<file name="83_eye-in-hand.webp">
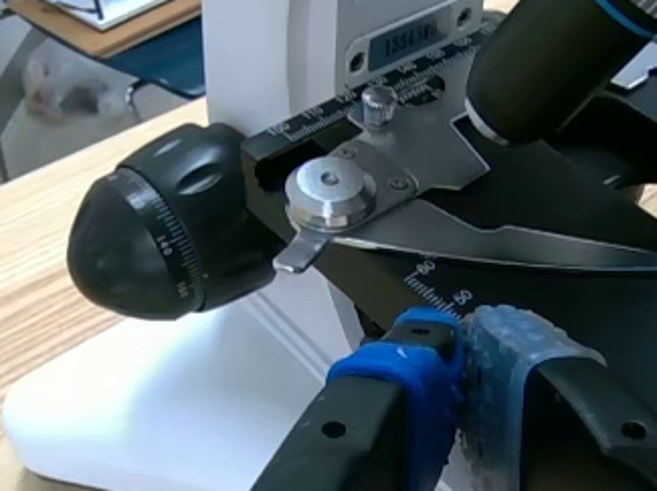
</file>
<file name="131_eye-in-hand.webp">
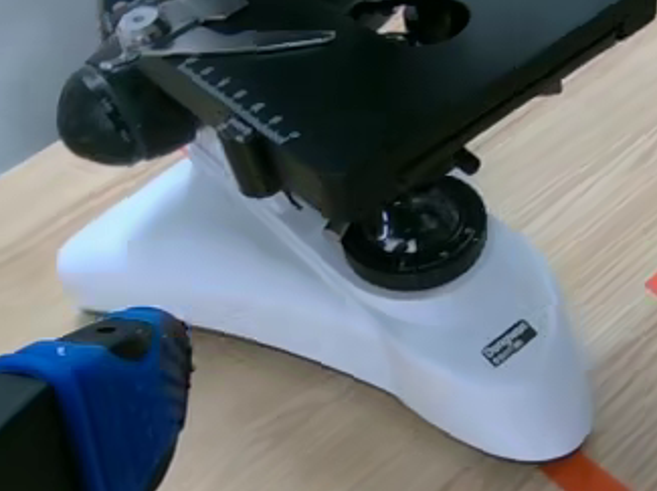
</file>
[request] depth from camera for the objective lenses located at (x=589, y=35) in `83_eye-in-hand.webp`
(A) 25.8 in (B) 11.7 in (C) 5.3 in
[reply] C
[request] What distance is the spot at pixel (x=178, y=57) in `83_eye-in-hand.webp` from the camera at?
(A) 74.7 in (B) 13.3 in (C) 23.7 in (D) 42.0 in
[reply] D
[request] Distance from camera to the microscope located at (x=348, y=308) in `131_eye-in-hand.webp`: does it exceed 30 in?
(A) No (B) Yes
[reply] A
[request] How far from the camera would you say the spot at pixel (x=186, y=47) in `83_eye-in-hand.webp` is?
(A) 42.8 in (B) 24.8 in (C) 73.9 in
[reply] A
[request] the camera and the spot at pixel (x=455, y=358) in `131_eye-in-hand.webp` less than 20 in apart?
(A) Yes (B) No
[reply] A
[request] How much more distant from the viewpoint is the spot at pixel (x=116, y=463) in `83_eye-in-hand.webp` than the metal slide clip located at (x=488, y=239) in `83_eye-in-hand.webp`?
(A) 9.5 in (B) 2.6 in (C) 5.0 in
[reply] C
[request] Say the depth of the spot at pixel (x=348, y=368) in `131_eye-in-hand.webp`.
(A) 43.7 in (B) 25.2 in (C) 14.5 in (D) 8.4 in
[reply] C
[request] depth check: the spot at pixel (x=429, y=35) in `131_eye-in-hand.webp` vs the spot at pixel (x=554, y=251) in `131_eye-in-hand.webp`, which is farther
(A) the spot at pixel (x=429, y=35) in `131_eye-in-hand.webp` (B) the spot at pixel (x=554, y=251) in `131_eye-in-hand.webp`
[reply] B
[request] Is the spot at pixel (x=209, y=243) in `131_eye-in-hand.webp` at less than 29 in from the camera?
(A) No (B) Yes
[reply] B
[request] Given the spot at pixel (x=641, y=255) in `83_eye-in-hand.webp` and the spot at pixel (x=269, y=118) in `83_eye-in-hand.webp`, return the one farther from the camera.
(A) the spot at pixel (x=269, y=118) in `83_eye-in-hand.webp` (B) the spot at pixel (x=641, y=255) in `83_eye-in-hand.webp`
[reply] A
